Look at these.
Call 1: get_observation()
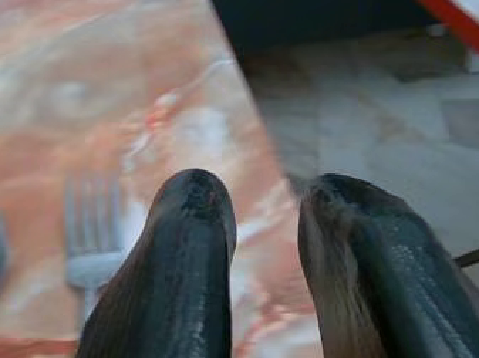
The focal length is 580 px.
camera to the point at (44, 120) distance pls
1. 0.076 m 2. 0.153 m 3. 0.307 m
3.
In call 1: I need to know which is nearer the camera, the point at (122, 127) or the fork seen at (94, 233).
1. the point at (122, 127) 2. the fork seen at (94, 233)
2.
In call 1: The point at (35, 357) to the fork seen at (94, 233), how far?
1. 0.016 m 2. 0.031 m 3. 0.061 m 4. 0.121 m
3.
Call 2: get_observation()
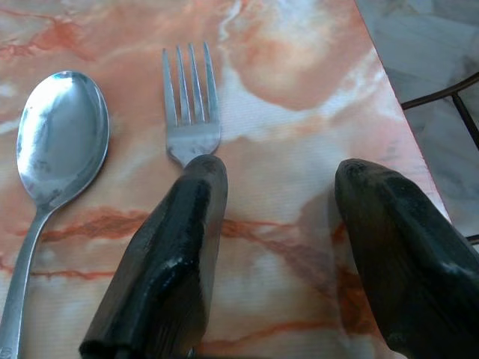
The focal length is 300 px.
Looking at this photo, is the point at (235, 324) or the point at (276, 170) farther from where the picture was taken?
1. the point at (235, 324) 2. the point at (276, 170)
2.
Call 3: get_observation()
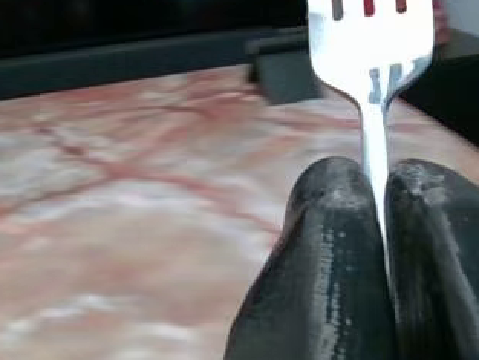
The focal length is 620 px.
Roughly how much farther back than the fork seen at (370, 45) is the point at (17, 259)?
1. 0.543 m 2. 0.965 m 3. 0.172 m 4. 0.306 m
4.
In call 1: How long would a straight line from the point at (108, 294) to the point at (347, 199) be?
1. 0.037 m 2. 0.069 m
1.
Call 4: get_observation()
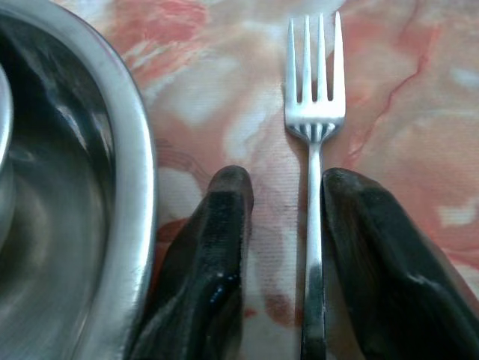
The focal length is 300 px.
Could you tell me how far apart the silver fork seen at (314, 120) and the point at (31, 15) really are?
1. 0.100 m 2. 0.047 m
1.
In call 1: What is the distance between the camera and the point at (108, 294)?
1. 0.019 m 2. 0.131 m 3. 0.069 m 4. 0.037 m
3.
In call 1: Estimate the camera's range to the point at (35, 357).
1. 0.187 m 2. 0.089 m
1.
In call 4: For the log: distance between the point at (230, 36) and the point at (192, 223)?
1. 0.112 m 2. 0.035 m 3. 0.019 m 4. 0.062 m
1.
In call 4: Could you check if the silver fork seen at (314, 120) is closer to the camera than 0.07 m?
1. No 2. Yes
1.
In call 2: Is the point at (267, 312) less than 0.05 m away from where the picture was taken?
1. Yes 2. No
2.
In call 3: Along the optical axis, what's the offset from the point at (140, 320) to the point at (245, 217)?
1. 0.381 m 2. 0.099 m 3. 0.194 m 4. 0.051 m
2.
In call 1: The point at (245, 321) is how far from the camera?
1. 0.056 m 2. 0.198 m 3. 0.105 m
2.
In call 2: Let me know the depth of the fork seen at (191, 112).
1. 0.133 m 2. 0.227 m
1.
